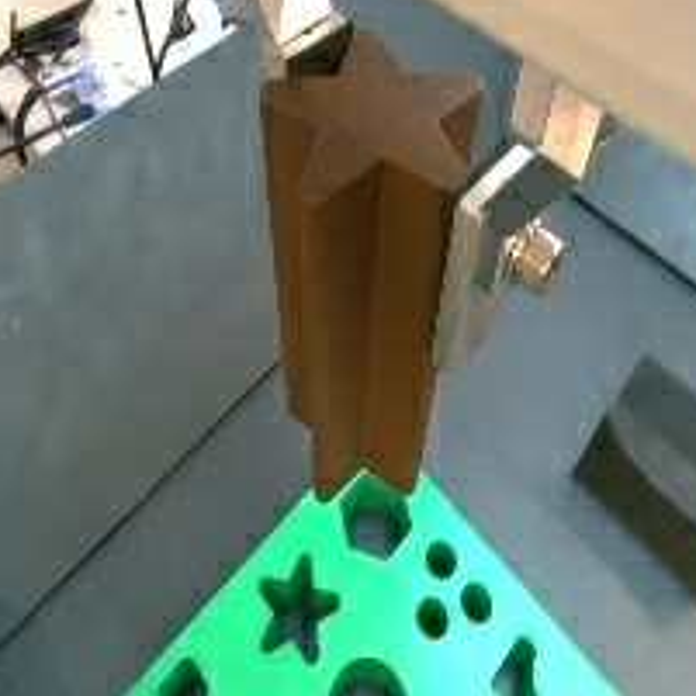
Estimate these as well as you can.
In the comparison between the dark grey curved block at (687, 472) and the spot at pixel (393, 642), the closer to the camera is the spot at pixel (393, 642).
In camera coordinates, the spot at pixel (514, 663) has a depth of 373 millimeters.
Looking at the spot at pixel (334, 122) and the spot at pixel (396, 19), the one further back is the spot at pixel (396, 19).
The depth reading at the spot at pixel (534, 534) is 440 millimeters.
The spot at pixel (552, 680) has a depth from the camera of 342 millimeters.
